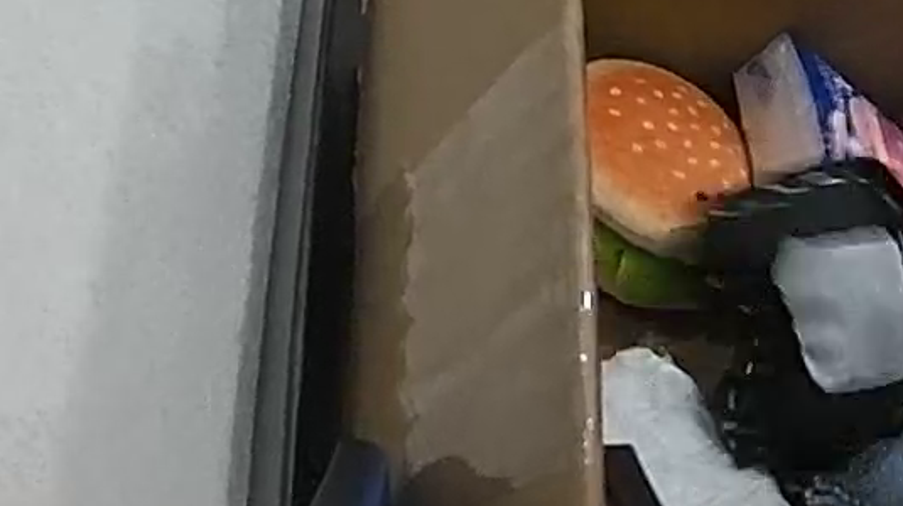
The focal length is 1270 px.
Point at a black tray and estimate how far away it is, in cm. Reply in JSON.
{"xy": [306, 130], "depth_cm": 22.1}
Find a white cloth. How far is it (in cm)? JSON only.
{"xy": [675, 434], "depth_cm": 19.6}
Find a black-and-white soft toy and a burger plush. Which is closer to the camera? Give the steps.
Black-and-white soft toy: at (846, 316), depth ≈ 18.9 cm
Burger plush: at (667, 145), depth ≈ 22.2 cm
Depths: 18.9 < 22.2
Closer: black-and-white soft toy
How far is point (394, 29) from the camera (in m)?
0.203
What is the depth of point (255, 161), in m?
0.240
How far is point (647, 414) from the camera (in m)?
0.196
